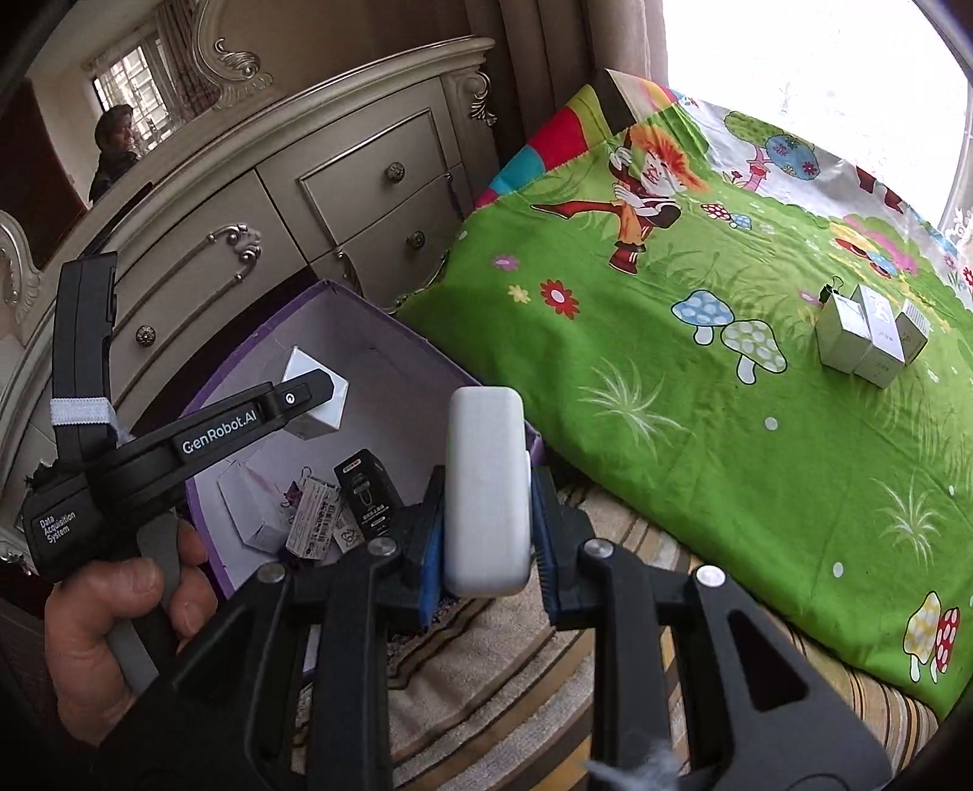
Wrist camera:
The width of the white case is 2.3 cm.
From where the picture was taken, the white case is about 9.5 cm away.
The bed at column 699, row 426 appears at a camera distance of 20.5 cm.
Taking depth into account, the bed and the white case at column 486, row 487 are 17.0 cm apart.
